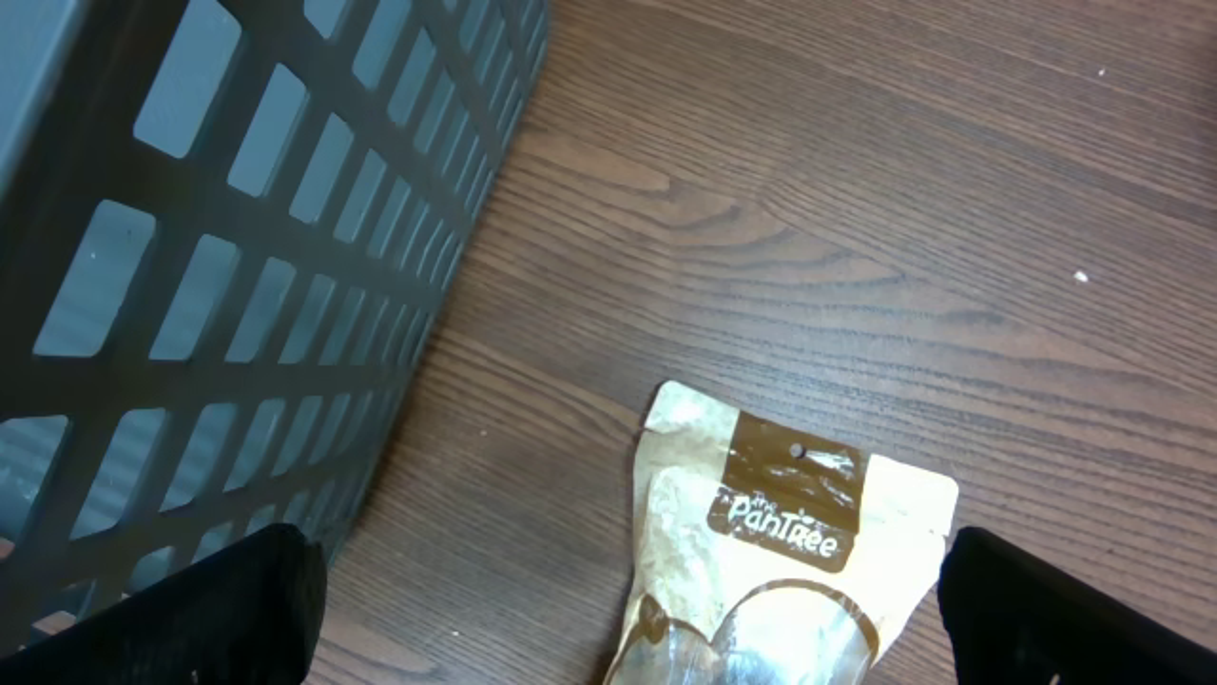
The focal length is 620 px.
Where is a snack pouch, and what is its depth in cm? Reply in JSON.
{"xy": [792, 526], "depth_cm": 30.0}
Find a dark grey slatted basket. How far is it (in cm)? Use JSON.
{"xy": [255, 141], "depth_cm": 12.3}
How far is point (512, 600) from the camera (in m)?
0.322
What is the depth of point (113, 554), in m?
0.128
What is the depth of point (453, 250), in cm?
28.7
